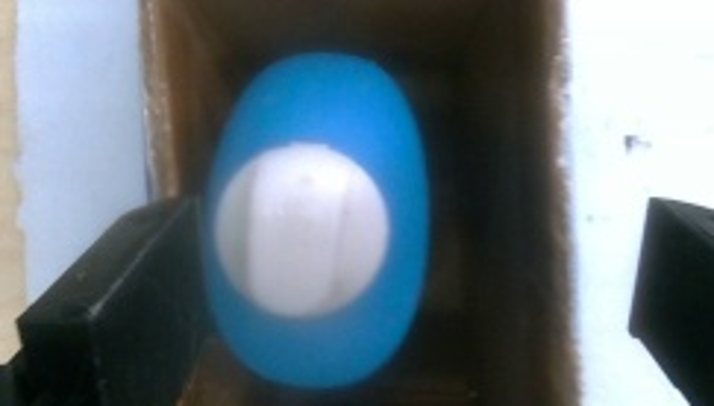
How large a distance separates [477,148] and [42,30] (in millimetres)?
232

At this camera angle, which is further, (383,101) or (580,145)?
(580,145)

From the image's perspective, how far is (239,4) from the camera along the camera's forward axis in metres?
0.19

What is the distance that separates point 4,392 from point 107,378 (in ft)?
0.03

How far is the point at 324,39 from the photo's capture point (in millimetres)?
231

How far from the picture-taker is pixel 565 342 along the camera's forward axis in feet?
0.49

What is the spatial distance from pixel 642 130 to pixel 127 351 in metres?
0.30

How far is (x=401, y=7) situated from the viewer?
0.674 feet

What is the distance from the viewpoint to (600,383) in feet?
1.00

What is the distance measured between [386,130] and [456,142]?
152 mm

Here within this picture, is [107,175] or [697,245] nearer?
[697,245]

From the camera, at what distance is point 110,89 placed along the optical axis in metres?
0.32

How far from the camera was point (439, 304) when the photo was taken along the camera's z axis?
30.1 cm

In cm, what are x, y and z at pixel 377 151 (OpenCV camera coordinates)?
(0.5, -1.1, 14.3)

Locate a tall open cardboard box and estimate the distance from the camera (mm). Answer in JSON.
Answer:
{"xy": [530, 157], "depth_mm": 167}

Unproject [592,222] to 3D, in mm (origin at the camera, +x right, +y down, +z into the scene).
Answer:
(115, 9, 312)

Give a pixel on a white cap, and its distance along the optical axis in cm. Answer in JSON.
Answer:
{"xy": [315, 245], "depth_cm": 11.2}

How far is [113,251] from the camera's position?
3.21 inches

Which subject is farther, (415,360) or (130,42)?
(130,42)
